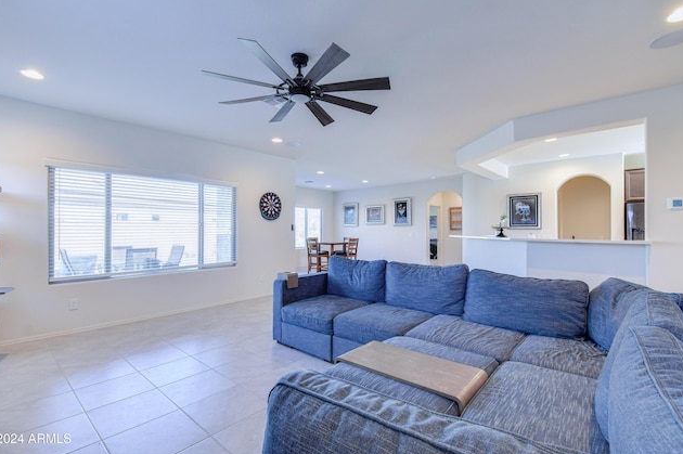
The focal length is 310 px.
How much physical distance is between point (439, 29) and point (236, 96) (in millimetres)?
1988

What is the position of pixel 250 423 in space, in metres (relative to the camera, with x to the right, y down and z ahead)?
(-0.56, 1.23, 1.92)

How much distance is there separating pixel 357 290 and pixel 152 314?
282 centimetres

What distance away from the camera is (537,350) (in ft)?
6.16

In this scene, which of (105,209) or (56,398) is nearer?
(56,398)

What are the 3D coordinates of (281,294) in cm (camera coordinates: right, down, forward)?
(-62, 69, 319)

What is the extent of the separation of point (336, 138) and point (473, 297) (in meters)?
2.96

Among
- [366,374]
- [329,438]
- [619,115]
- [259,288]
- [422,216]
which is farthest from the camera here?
[422,216]

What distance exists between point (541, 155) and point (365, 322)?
491cm

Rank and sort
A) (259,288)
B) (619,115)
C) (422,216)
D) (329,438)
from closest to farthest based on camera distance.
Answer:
(329,438) < (619,115) < (259,288) < (422,216)

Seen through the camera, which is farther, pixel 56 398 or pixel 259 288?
pixel 259 288

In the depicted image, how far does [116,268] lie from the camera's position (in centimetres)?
386

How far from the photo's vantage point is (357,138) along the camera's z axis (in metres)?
4.50

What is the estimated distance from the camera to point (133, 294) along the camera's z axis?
3.94 meters

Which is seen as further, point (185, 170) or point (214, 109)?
point (185, 170)

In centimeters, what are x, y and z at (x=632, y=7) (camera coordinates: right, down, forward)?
(174, -131, 185)

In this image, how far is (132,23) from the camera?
6.61 ft

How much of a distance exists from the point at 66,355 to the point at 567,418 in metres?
3.85

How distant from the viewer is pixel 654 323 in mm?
1189

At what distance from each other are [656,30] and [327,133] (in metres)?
3.19

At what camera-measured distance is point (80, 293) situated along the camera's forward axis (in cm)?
356

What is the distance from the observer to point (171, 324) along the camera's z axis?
382cm

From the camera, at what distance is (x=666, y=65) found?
2.52 meters
